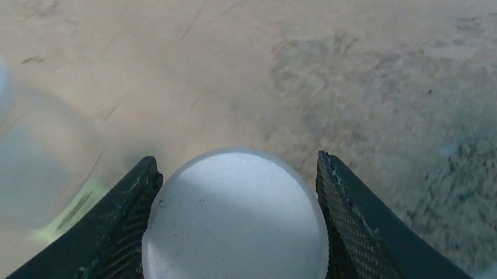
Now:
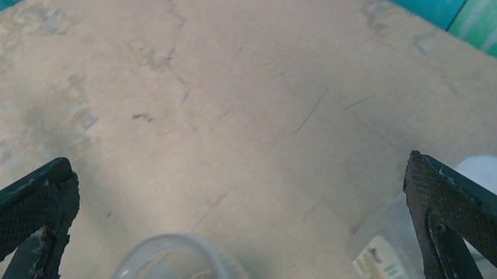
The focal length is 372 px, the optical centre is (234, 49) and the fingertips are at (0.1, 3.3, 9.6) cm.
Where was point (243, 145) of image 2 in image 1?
[132, 61]
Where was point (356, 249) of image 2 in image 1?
[239, 121]
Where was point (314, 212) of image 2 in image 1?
[200, 101]
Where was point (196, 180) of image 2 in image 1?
[89, 100]
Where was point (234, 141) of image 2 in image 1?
[123, 60]
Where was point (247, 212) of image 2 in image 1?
[138, 114]
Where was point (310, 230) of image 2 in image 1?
[196, 116]
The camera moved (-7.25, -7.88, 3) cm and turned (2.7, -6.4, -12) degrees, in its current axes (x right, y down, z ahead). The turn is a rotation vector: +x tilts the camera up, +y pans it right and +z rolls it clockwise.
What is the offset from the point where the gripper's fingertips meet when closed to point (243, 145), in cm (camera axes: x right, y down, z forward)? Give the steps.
Match in image 1: (132, 61)
Lens distortion: small
Corrected for the turn = (132, 61) rotated by (-2.7, 6.4, 12) degrees = (173, 61)
Shift in y = 61 - 145 = -84 px
Pixels from centre = 61 - 49 = 12 px
Depth = (focal length * move down - pixels from centre * move ahead) / shift = (372 * (-7.88) - 12 * 3) / (-84) = (-2931.36 - 36) / (-84) = -2967.36 / (-84) = 35.3 cm
Right of the camera = (x - centre x) * depth / focal length = (243 - 234) * 35.3 / 372 = 0.9 cm
Down from the camera = (y - centre y) * depth / focal length = (145 - 49) * 35.3 / 372 = 9.1 cm
Offset = (right, down, depth) - fingertips = (0.9, 9.1, 35.3) - (0.1, 3.3, 9.6) = (0.8, 5.8, 25.7) cm
Between the fingers? no
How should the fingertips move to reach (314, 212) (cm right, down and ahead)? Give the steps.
Match in image 1: (200, 101)
Lens distortion: small
Corrected for the turn = (200, 101) rotated by (-2.7, 6.4, 12) degrees = (229, 115)
Shift in y = 115 - 212 = -97 px
Pixels from centre = 115 - 49 = 66 px
Depth = (focal length * move down - pixels from centre * move ahead) / shift = (372 * (-7.88) - 66 * 3) / (-97) = (-2931.36 - 198) / (-97) = -3129.36 / (-97) = 32.3 cm
Right of the camera = (x - centre x) * depth / focal length = (314 - 234) * 32.3 / 372 = 6.9 cm
Down from the camera = (y - centre y) * depth / focal length = (212 - 49) * 32.3 / 372 = 14.2 cm
Offset = (right, down, depth) - fingertips = (6.9, 14.2, 32.3) - (0.1, 3.3, 9.6) = (6.8, 10.9, 22.7) cm
Between the fingers? no
